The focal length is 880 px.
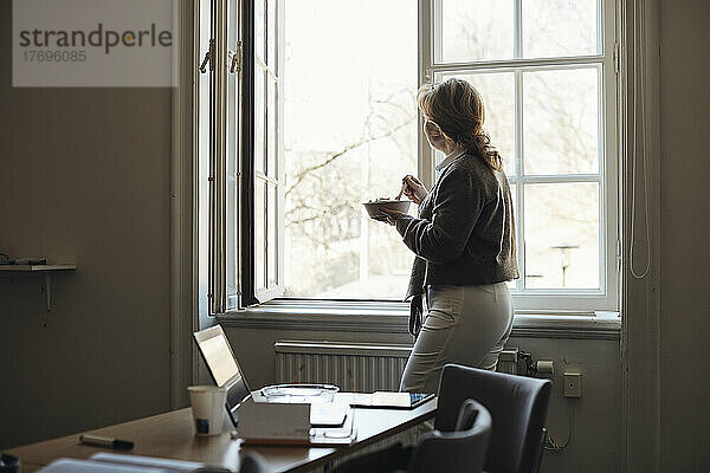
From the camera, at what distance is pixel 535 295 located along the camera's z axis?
3.31 m

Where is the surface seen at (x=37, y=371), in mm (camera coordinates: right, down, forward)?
(-1257, 536, 3492)

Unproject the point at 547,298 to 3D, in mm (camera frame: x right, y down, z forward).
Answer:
(720, 233, 3305)

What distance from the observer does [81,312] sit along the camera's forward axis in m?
3.45

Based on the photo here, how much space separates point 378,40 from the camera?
3.98 meters

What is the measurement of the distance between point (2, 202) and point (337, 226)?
1.67m

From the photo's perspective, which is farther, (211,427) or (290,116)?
(290,116)

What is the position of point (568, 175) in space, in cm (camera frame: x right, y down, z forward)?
(80, -23, 331)

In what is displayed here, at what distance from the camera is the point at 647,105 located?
2.94 meters

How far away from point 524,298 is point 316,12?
62.0 inches

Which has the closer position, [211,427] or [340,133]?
[211,427]

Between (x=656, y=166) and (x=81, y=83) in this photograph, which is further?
(x=81, y=83)

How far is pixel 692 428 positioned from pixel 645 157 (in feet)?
2.98

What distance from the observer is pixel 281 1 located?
12.3 ft

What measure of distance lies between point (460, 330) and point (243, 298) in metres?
0.94

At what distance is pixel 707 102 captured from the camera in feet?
9.57

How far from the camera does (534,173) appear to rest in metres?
3.35

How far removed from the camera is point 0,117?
3553 millimetres

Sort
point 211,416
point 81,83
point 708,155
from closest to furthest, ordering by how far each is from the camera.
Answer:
point 211,416 < point 708,155 < point 81,83

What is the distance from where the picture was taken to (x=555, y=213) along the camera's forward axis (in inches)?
131

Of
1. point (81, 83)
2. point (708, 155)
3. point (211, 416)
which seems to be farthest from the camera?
point (81, 83)

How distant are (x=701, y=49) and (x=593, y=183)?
0.62 meters

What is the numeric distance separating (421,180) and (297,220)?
3.70 ft
